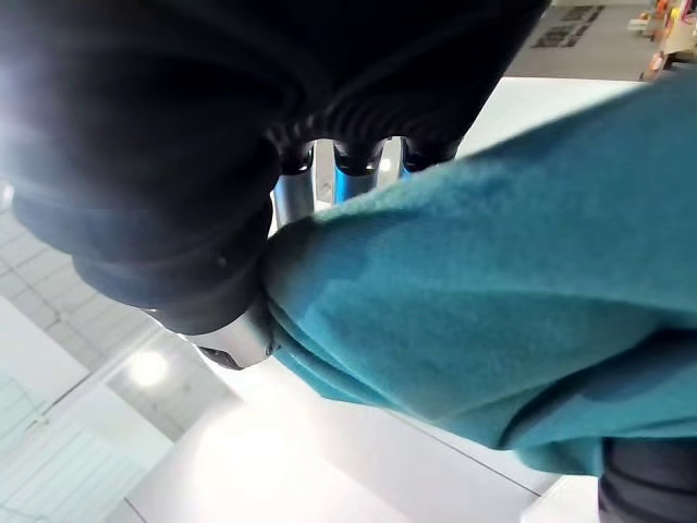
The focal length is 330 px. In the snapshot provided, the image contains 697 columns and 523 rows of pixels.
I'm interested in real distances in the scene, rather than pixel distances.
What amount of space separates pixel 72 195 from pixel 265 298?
0.046 m

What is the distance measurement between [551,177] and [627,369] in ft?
0.134

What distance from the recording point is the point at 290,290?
0.075m

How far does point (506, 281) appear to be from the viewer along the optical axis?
6.1cm

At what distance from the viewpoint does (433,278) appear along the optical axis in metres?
0.065

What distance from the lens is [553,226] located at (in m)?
0.056

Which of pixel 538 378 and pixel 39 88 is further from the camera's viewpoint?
pixel 538 378

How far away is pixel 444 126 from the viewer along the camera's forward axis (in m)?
0.078

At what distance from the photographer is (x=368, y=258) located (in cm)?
6.8

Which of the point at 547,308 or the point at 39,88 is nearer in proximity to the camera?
the point at 39,88

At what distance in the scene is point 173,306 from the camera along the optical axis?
68mm

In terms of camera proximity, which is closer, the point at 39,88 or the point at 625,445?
the point at 39,88

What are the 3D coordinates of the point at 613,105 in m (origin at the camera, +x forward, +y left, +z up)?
(0.053, -0.046, 0.028)

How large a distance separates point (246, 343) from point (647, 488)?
0.107 metres

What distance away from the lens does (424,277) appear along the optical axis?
6.5cm

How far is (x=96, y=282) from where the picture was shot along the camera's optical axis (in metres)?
0.064

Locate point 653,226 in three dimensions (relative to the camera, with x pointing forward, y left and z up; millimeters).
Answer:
(51, -50, 8)

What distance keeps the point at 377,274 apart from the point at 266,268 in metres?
0.027

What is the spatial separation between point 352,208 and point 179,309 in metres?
0.043

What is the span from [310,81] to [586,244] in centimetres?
5.4

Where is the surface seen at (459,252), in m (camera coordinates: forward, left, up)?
(0.062, -0.023, 0.004)
